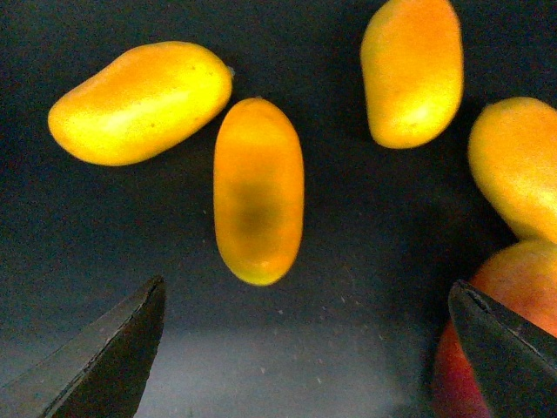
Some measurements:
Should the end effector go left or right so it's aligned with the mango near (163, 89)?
I'm going with left.
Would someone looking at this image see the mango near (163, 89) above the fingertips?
Yes.
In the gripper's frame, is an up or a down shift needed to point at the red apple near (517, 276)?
Shift down.
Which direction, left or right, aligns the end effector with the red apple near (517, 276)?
Right!
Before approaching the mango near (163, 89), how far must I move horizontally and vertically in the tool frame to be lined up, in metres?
Shift 0.076 metres to the left and 0.031 metres up.
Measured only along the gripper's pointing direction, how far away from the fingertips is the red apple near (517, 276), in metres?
Around 0.054 metres to go.
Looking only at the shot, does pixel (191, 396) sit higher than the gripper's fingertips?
No.
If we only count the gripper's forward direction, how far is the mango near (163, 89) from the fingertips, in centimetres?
Still 13.6 centimetres.
